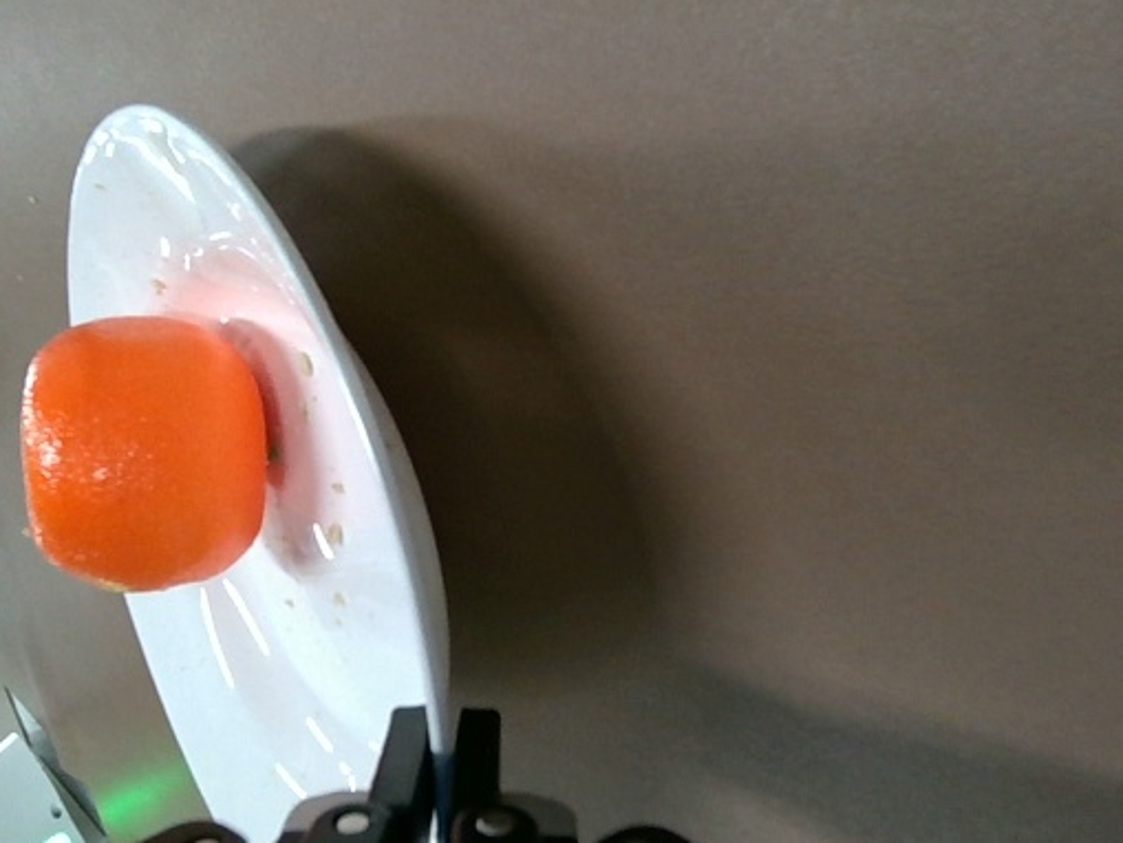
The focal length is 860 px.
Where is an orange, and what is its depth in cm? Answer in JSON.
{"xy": [144, 455], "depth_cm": 19.9}
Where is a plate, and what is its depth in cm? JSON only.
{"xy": [303, 605], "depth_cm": 24.5}
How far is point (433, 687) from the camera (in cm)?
13.9
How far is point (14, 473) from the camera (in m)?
0.491
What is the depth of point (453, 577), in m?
0.213
